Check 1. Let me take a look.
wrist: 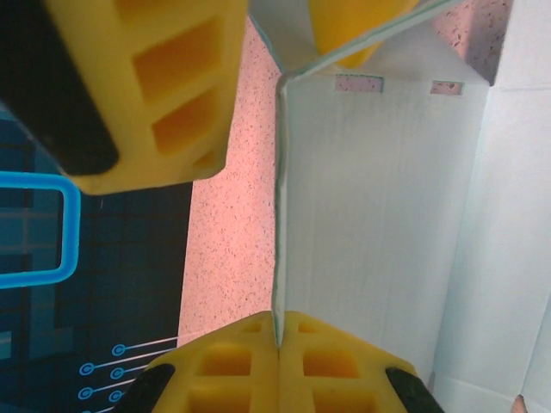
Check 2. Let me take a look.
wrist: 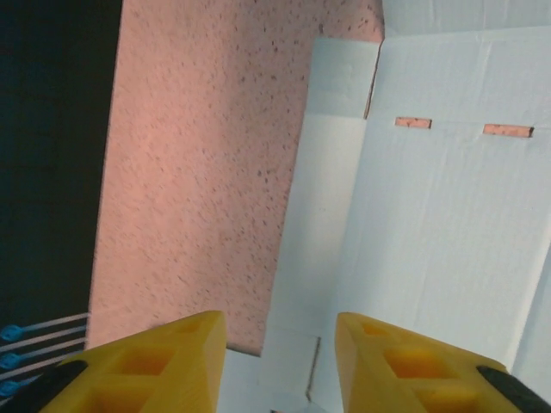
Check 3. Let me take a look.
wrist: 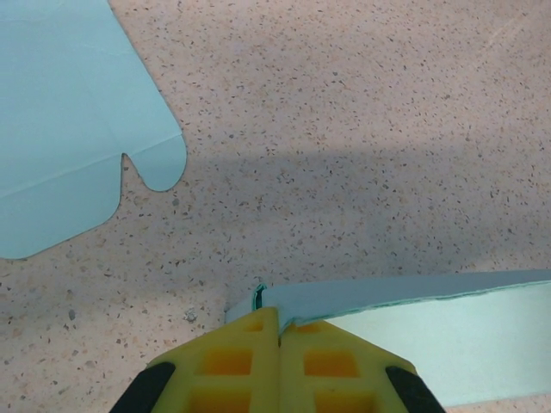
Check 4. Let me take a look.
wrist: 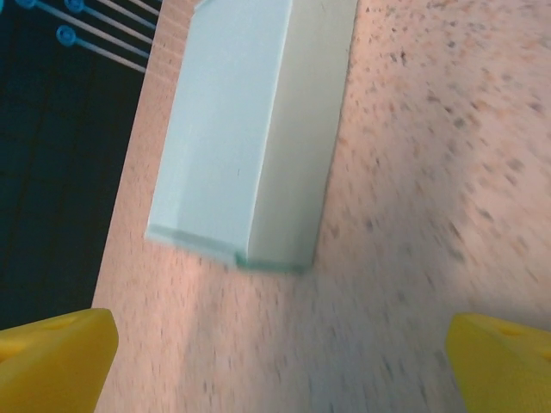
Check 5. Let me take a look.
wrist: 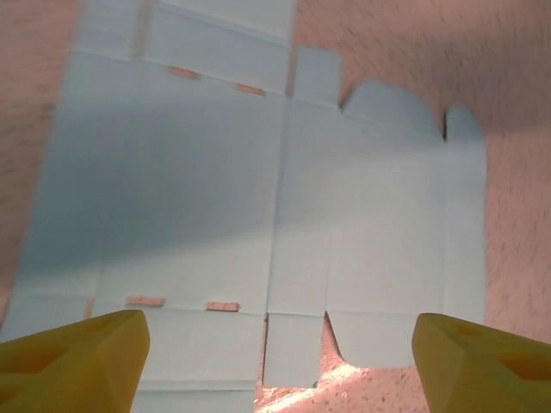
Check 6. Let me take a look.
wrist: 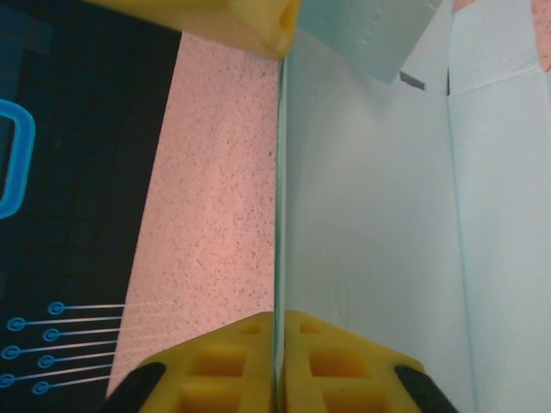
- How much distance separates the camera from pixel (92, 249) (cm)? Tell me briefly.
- Looking through the camera, pixel (92, 249) is about 44.4 cm away.
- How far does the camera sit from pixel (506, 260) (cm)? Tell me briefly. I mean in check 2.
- Pixel (506, 260) is at a depth of 16.1 cm.
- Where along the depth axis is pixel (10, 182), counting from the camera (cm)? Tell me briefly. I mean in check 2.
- Pixel (10, 182) is at a depth of 34.9 cm.
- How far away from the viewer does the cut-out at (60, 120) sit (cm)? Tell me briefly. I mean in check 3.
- Looking through the camera, the cut-out at (60, 120) is about 21.5 cm away.
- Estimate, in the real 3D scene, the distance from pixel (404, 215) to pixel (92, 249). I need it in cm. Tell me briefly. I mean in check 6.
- The 3D distance between pixel (404, 215) and pixel (92, 249) comes to 42.7 cm.
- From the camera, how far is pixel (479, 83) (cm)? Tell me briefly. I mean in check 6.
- The distance between the lens and pixel (479, 83) is 16.1 cm.
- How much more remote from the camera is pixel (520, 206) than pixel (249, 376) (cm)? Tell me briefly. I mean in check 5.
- Taking pixel (249, 376) as the reference, pixel (520, 206) is farther away by 9.5 cm.
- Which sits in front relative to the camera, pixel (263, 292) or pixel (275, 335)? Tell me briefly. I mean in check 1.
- Looking at pixel (263, 292) and pixel (275, 335), what sits nearer the lens is pixel (275, 335).
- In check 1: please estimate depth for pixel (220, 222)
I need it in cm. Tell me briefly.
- From the lens, pixel (220, 222) is about 41.4 cm away.
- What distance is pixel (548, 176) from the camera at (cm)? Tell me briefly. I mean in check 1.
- The distance between the lens and pixel (548, 176) is 16.5 cm.
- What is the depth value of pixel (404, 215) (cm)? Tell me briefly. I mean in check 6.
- The camera is separated from pixel (404, 215) by 14.4 cm.
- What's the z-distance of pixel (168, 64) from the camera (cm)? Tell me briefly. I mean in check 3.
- Along the camera's viewing axis, pixel (168, 64) is 24.9 cm out.
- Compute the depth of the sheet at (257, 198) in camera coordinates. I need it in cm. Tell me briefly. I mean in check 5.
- The distance between the lens and the sheet at (257, 198) is 22.2 cm.
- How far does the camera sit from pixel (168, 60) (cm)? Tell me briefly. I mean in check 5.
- The distance from the camera to pixel (168, 60) is 21.7 cm.
